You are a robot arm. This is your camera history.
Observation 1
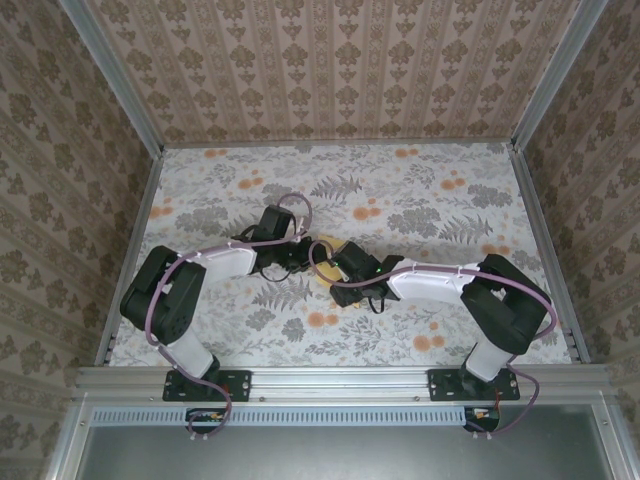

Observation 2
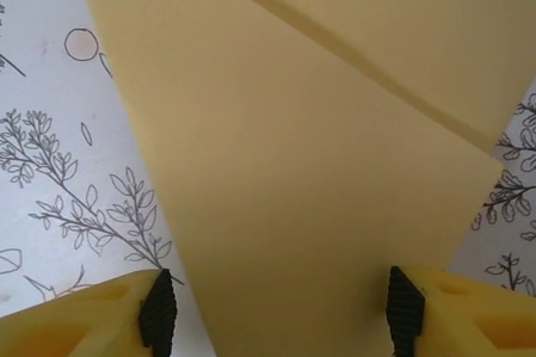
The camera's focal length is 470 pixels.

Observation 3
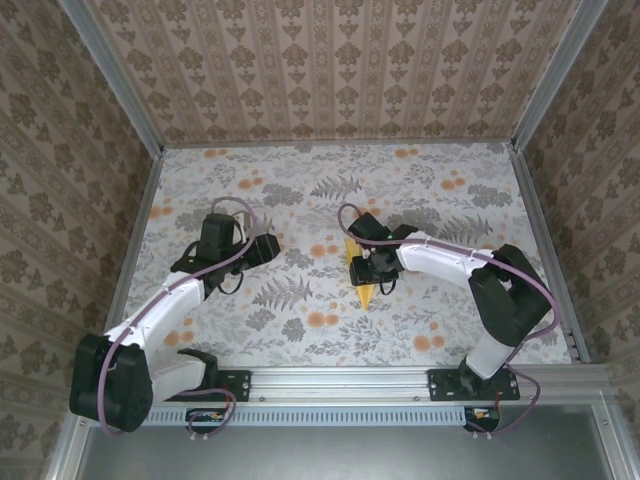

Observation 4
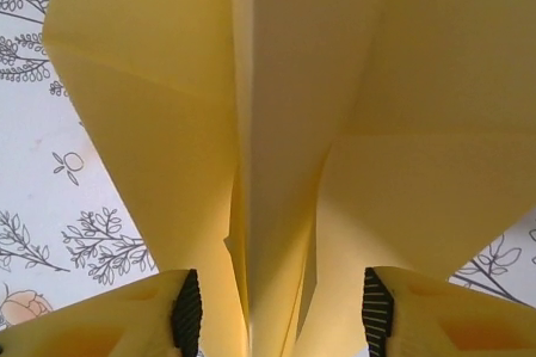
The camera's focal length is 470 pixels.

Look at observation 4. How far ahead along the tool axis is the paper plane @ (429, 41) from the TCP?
Approx. 3.1 centimeters.
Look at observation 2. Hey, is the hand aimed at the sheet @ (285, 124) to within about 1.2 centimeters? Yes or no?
No
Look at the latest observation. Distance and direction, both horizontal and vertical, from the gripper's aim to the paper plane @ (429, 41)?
The move is 3.3 centimeters to the right and 4.2 centimeters up.
